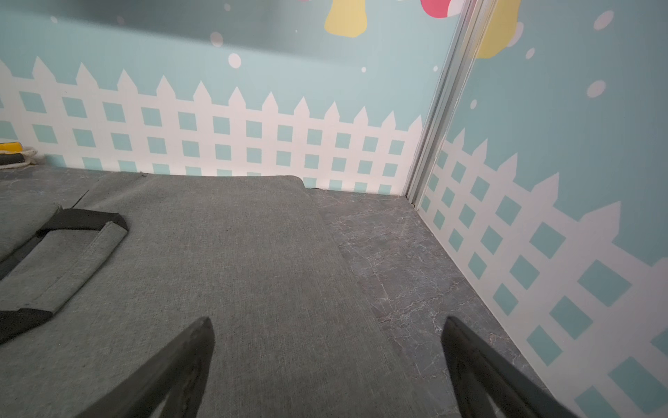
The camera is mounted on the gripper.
how far is the black strap at <91, 219> in front of gripper along the direction its pointing
A: 9.5 centimeters
B: 16.2 centimeters

B

Does reaching the black strap at <91, 219> mean moving the hand left or right?
A: right
B: left

B

